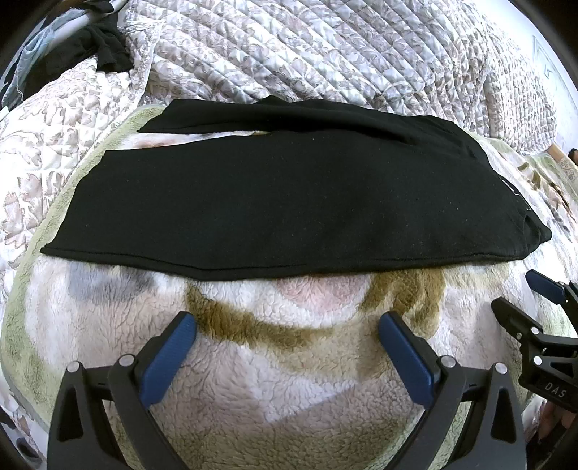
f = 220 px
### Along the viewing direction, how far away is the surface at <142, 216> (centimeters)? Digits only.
13.6

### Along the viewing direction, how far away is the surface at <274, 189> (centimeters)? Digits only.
15.7

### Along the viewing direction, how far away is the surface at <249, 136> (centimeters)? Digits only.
22.4

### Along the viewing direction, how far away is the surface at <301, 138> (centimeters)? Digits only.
21.6

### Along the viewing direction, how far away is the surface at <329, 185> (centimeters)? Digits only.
16.0

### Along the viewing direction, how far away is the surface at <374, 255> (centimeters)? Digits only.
12.2

